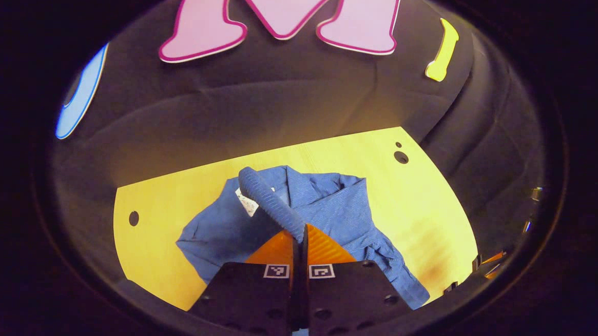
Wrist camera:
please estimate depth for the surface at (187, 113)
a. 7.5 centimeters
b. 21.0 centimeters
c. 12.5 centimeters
b
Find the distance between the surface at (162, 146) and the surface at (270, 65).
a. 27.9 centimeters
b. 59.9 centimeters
a
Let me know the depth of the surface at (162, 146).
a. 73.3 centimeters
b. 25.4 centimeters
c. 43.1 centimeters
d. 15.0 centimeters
b
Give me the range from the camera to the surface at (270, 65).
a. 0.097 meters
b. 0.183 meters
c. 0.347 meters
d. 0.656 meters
b
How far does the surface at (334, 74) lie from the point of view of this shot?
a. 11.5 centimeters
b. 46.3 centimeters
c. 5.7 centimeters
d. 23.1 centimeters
d
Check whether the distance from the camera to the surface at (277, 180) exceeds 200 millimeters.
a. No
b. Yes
b
